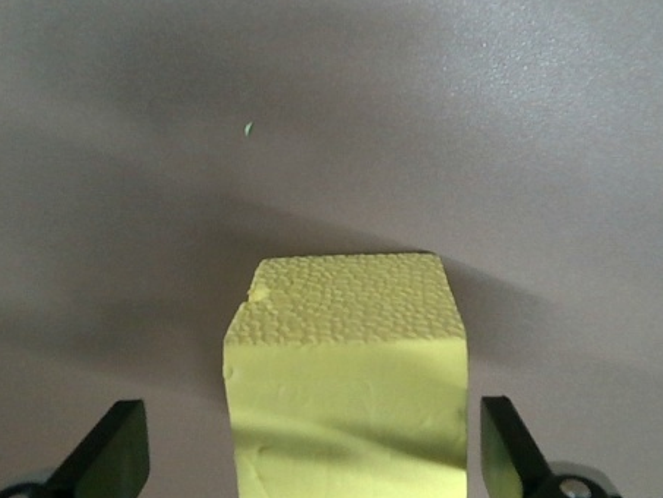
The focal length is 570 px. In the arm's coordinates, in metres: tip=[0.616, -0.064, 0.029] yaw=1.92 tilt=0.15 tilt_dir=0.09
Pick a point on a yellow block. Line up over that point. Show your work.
Yellow block: pixel (344, 409)
Where the gripper would land: (314, 404)
Offset right in the picture ≈ 0.009 m
Offset up in the picture ≈ 0.017 m
Picture right, in the arm's axes = (cos(yaw), sin(yaw)) = (cos(1.92), sin(1.92)) = (-0.342, 0.940)
Picture up, in the arm's axes = (-sin(yaw), cos(yaw)) = (-0.940, -0.342)
Move = offset right * picture right + offset up * picture up = 0.009 * (-0.342, 0.940) + 0.017 * (-0.940, -0.342) = (-0.019, 0.003) m
Goal = tip + move = (0.616, -0.064) + (-0.019, 0.003) = (0.597, -0.061) m
Length of the move = sqrt((-0.019)^2 + 0.003^2) = 0.019 m
Lined up already (within 0.02 m)? 0.019 < 0.02, so yes
